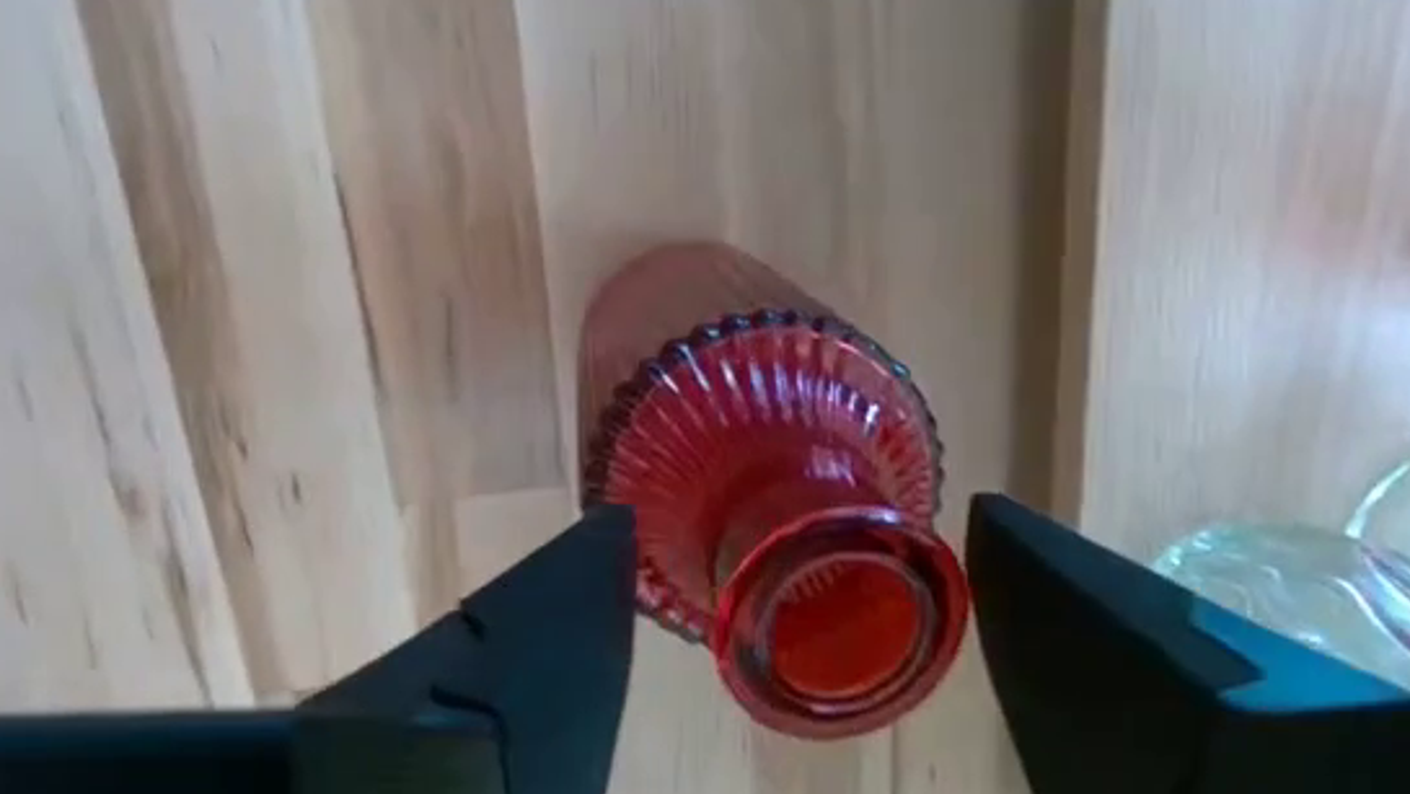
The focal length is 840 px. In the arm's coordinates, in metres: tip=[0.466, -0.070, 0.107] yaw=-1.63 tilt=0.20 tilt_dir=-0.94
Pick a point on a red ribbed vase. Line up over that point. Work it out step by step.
Red ribbed vase: pixel (761, 417)
Going straight down, the gripper lands at: (807, 534)
Gap right in the image ≈ -0.005 m
Gap up in the image ≈ 0.014 m
Image right, in the arm's axes = (cos(yaw), sin(yaw)) = (cos(-1.63), sin(-1.63)) = (-0.059, -0.998)
Image up, in the arm's axes = (-sin(yaw), cos(yaw)) = (0.998, -0.059)
Move = gap right × image right + gap up × image up = -0.005 × (-0.059, -0.998) + 0.014 × (0.998, -0.059) = (0.014, 0.004) m
New position = tip + move = (0.466, -0.070) + (0.014, 0.004) = (0.480, -0.066) m
Distance to move = √(0.014² + 0.004²) = 0.015 m
Lined up before the move (within 0.02 m)? 0.015 < 0.02, so yes
